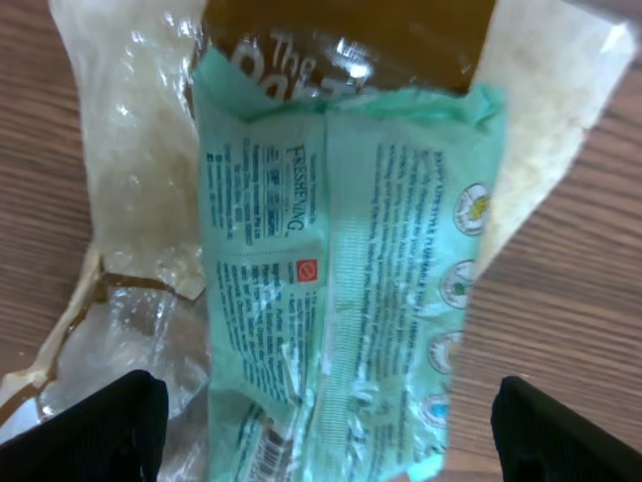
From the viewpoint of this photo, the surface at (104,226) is fifteen centimetres away.
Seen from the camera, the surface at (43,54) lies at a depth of thirteen centimetres.
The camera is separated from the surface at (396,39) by twelve centimetres.
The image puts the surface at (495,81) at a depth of thirteen centimetres.
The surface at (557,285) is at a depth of fifteen centimetres.
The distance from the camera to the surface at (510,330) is sixteen centimetres.
